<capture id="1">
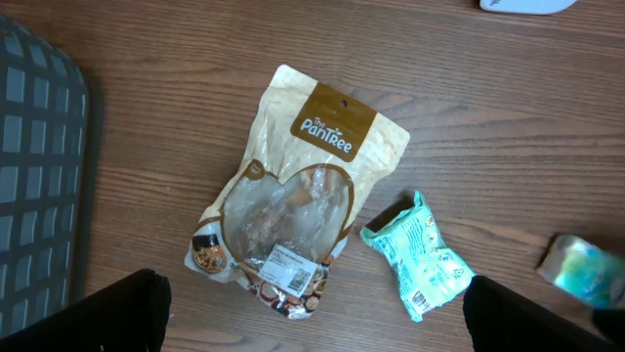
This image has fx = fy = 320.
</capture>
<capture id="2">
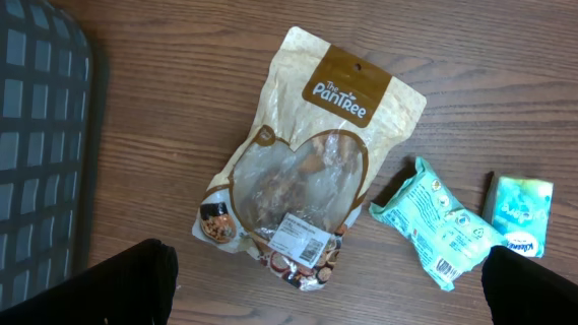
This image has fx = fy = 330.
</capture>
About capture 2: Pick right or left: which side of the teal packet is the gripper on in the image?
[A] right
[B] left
[B]
